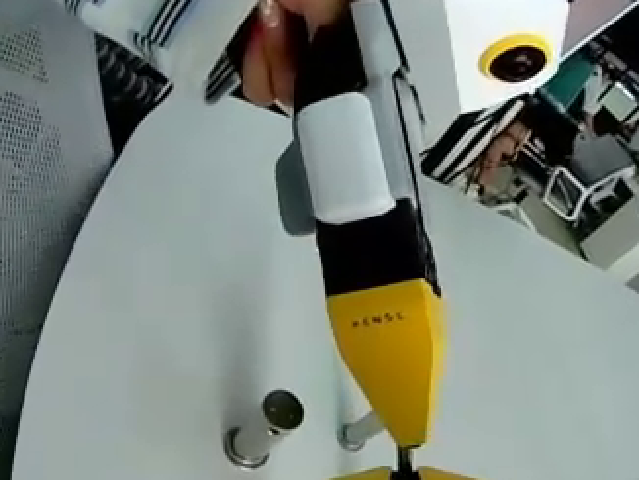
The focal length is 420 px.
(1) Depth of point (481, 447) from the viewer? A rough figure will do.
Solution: It's about 278 mm away.
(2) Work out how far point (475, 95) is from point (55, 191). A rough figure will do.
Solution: About 270 mm.
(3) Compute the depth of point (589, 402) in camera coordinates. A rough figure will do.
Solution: 385 mm.
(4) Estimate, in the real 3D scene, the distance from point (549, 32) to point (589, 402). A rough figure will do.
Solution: Best guess: 443 mm.
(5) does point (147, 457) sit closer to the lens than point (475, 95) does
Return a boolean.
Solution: false
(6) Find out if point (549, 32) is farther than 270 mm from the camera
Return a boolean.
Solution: false
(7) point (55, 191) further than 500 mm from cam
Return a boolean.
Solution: false
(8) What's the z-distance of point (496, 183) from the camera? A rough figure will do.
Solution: About 2232 mm from the camera.
